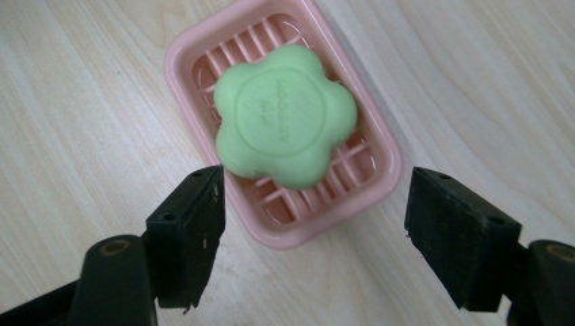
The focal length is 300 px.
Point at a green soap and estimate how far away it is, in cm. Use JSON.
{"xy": [285, 114], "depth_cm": 12.6}
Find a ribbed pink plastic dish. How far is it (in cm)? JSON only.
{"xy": [380, 144], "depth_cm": 13.9}
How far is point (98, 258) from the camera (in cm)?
6.1
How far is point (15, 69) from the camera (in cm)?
19.0
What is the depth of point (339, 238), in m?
0.172
